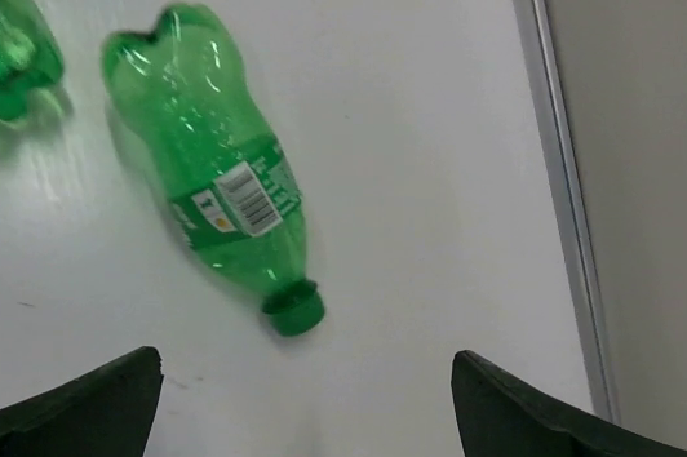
Input: Where's the green bottle at (174, 79) relative to the claw, left or right?
[A] left
[B] right
Output: [A]
Input: How far does the camera sit from the green bottle at (174, 79)?
[A] 13.4 cm
[B] 20.9 cm
Output: [B]
